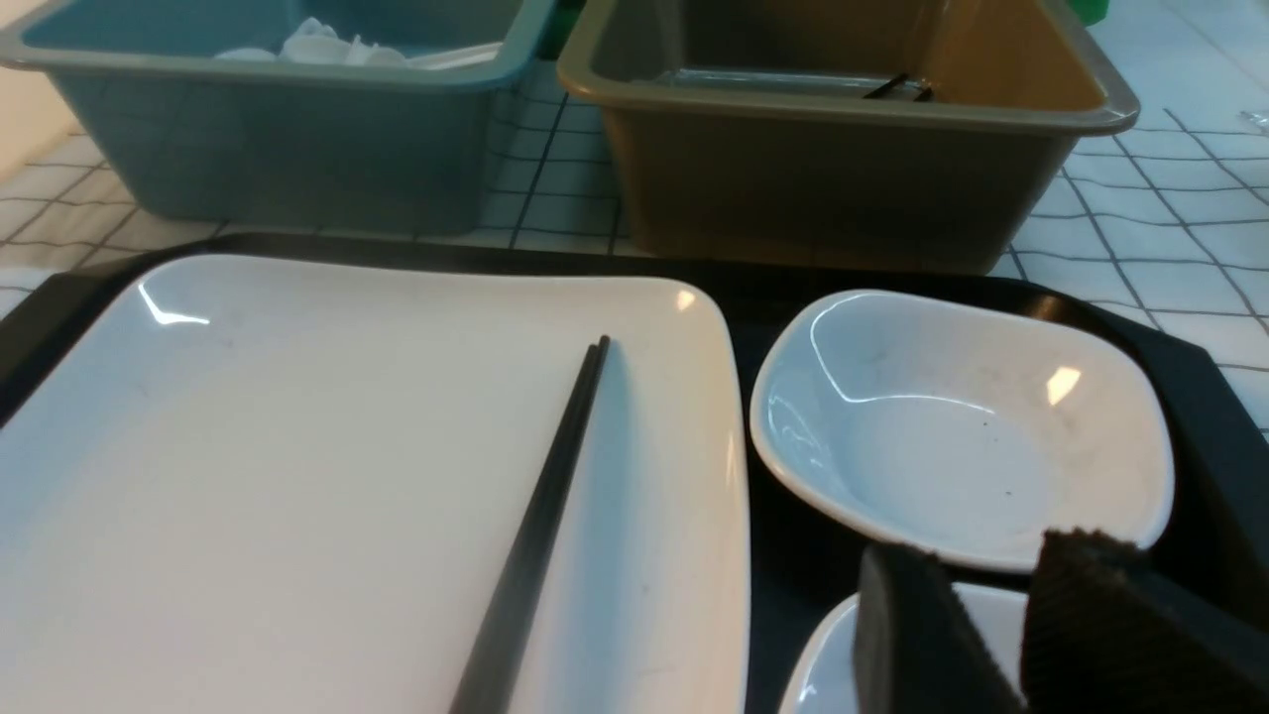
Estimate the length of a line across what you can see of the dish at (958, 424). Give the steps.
Actual size ≈ 12.9 cm
Opposite edges: (754, 392), (1172, 478)
Size in the image = √((1172 − 754)² + (478 − 392)²) = 427 px
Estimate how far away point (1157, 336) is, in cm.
33.3
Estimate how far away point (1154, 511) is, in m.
0.268
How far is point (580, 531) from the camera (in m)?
0.283
